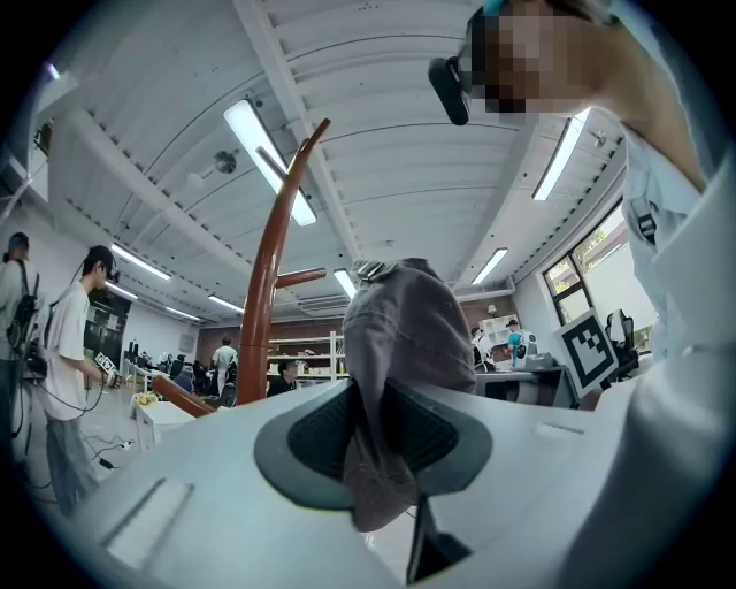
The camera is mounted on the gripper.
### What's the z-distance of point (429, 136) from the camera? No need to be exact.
It's roughly 121cm from the lens.

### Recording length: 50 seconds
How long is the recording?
50 seconds

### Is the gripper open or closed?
The gripper is closed on a piece of grey fabric that looks like a cap.

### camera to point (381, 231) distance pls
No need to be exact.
The depth is 240cm.

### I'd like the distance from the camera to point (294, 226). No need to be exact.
Looks like 216cm.

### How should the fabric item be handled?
Hold it gently but firmly so the soft fabric doesn't slip or get crushed.

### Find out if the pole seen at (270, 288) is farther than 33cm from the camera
no

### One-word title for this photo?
Workshop

